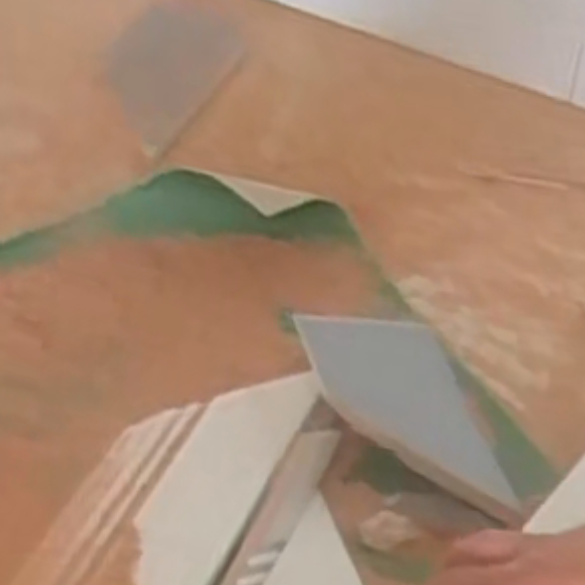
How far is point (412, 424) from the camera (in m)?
0.74
